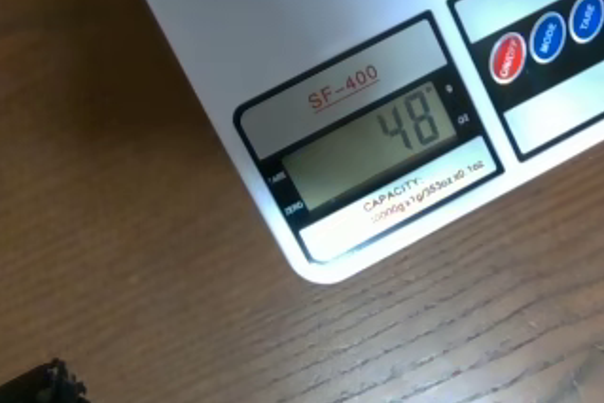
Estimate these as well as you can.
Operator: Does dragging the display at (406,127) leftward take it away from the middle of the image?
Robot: no
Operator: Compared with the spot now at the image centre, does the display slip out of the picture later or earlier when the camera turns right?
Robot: later
